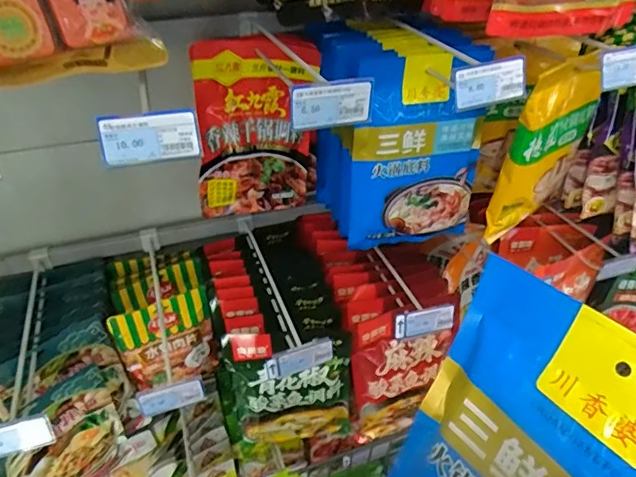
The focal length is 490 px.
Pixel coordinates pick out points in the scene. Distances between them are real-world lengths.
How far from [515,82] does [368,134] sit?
19.2cm

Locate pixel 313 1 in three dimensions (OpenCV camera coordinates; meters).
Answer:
(-0.005, -0.273, 0.564)

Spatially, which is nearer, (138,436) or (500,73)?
(500,73)

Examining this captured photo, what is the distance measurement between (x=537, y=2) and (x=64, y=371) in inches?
32.28

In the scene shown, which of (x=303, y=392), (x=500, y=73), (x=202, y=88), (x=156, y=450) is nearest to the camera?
(x=500, y=73)

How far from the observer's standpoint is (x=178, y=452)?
3.148ft

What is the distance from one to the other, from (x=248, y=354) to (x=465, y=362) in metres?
0.494

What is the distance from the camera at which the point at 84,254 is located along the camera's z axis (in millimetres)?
893

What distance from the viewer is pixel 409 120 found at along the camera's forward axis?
0.633 meters

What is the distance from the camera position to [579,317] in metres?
0.278

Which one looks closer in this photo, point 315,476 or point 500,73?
point 500,73

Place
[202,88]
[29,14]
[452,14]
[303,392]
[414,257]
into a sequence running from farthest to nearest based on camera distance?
[414,257] → [303,392] → [202,88] → [452,14] → [29,14]

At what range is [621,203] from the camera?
735mm

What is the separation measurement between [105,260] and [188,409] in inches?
15.52

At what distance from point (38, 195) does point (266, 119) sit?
18.65 inches

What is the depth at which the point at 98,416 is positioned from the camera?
0.763 meters

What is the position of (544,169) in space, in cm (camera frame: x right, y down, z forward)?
(31.1, -9.5, 67.1)

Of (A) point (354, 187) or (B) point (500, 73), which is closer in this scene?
(B) point (500, 73)

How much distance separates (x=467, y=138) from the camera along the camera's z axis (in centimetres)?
67.6

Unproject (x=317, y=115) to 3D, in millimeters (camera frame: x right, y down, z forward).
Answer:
(0, -114, 452)

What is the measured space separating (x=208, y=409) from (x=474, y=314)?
901 mm

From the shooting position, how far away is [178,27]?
712mm

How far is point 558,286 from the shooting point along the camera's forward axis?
35.68 inches
